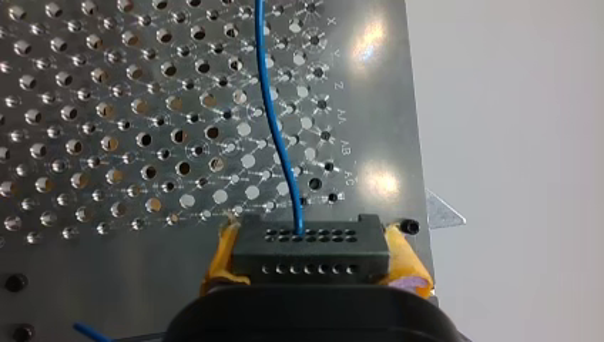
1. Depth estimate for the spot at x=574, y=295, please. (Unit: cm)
32
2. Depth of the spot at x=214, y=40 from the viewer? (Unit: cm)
26
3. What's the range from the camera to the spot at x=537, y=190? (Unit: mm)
310
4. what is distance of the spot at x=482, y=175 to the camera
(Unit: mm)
305
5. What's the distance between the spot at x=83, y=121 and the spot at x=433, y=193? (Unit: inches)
9
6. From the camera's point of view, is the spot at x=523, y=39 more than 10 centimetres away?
yep
